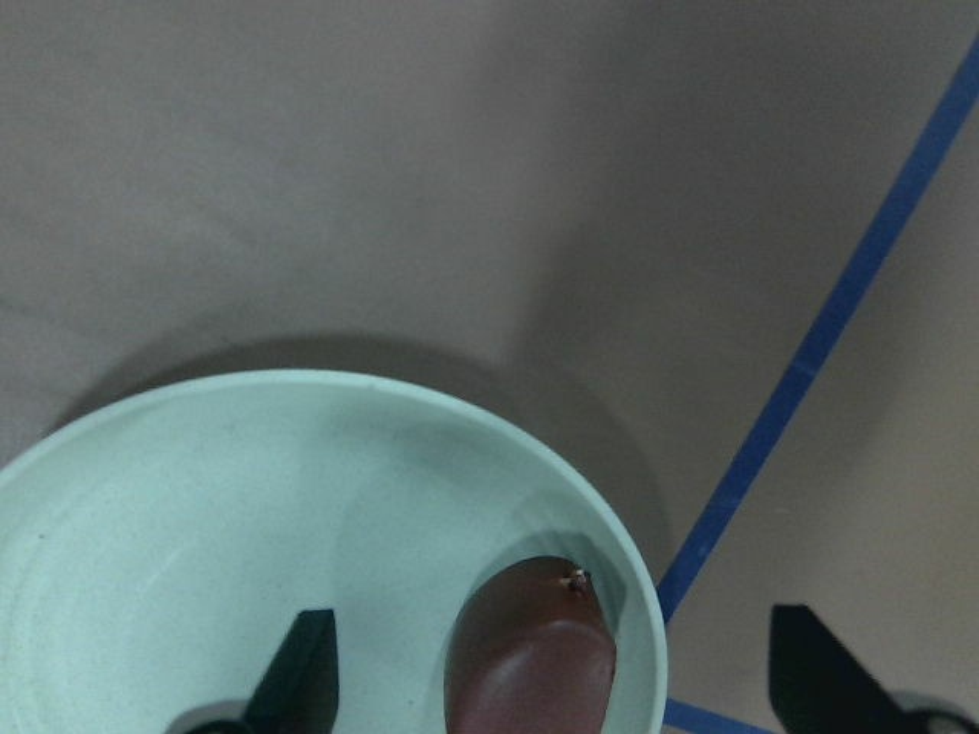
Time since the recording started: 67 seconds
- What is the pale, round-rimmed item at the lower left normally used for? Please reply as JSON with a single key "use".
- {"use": "holding or serving food"}
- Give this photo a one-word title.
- Plate
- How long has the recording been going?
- 67 seconds
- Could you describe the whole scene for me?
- A pale mint-green plate sits on a grey-brown surface, with a smooth, dark reddish-brown object resting near its right edge. Blue lines run across the surface on the right side. Two dark gripper fingertips poke in at the bottom of the view.
- how far r the fingers from the dark reddish-brown bun at pixel (x=531, y=658)
- 0.02 m
